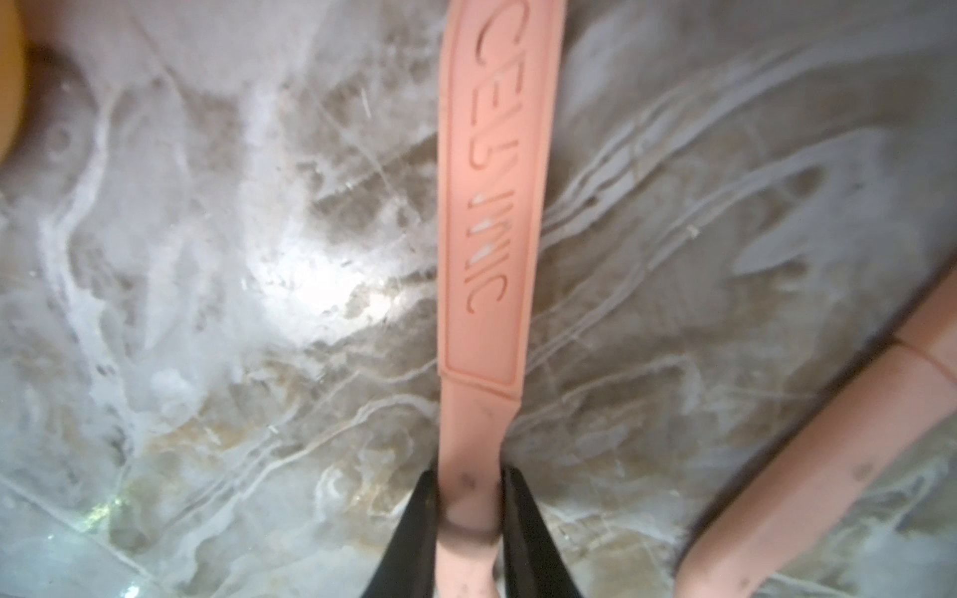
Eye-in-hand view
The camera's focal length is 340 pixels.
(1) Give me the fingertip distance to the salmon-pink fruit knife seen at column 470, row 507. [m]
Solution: 0.015 m
